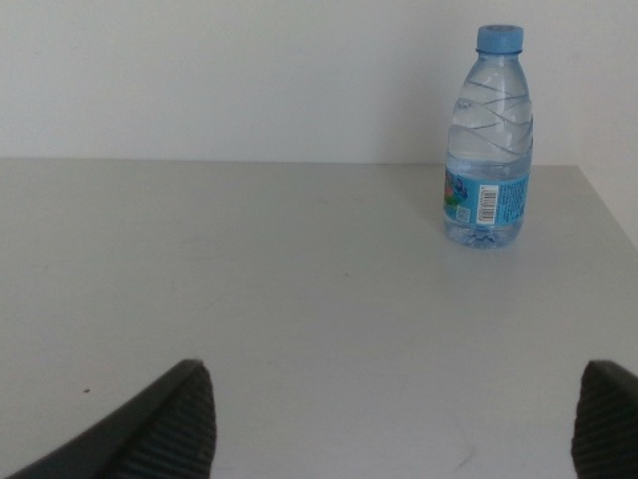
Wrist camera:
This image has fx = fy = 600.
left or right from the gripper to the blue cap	Right
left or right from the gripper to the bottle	Right
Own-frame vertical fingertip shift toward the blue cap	Up
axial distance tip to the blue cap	339 mm
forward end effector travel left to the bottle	339 mm
